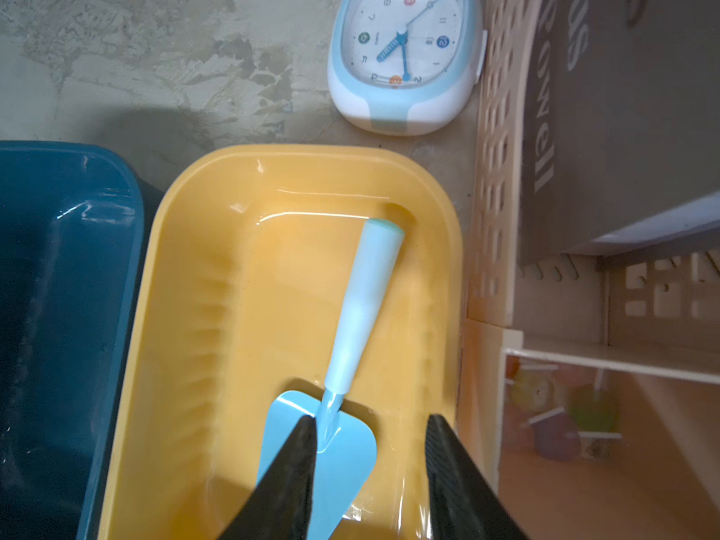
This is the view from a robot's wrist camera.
my fingertips and the pale blue handle at x=380, y=242, less than 200 mm apart? Reply YES or NO.
YES

How far is the blue shovel at x=347, y=441 from the end effector fingertips? (Unit: millimetres)
Roughly 108 mm

Euclidean distance, fingertips → the yellow box at x=263, y=212? (Unit: millimetres)
Roughly 169 mm

